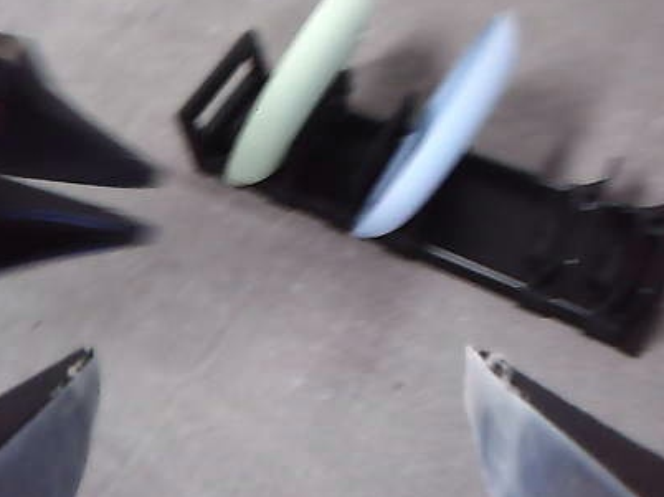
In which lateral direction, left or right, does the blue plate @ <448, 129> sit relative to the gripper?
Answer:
For the blue plate @ <448, 129>, it's right.
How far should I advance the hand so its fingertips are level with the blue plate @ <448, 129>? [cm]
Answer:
36.0cm in the pointing direction.
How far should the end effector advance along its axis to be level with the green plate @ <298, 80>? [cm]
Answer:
Roughly 43.2cm ahead of the tips.
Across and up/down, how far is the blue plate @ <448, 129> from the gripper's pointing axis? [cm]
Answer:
The gripper should go 9.7cm to the right and 4.3cm down.
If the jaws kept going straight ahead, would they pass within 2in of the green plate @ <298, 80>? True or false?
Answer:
true
